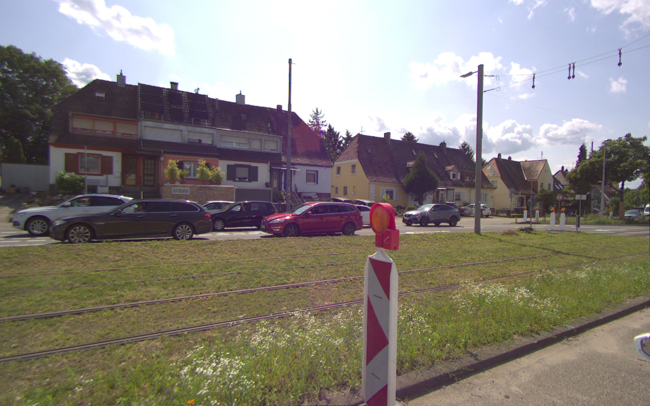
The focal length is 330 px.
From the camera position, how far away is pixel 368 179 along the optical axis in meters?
37.5

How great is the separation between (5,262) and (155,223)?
418 cm

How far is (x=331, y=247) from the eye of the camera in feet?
36.7

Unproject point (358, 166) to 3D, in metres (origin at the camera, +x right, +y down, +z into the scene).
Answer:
(3.60, -4.40, 39.02)

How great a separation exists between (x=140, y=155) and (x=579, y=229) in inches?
1250

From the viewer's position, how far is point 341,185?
4212 cm

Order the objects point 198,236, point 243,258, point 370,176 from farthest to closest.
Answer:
point 370,176 > point 198,236 > point 243,258

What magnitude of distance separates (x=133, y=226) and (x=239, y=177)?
64.1 ft

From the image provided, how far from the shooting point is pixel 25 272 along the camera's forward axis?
6.78 m

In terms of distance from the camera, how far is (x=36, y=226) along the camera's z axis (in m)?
13.1

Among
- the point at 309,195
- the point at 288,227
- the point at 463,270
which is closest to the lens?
the point at 463,270

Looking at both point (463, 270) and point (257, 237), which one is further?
point (257, 237)

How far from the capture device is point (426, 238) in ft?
46.9

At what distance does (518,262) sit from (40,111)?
4163cm

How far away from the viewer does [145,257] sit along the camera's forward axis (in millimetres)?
8637

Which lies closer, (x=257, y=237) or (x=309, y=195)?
(x=257, y=237)

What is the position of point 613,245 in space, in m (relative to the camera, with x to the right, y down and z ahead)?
(11.87, 1.60, 13.83)

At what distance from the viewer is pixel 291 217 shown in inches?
543

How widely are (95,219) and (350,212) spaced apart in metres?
9.65

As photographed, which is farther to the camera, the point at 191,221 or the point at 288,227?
the point at 288,227

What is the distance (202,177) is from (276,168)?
9.31 metres

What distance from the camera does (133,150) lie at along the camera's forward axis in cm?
2520

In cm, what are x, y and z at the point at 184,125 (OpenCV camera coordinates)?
(-1213, -655, 2835)
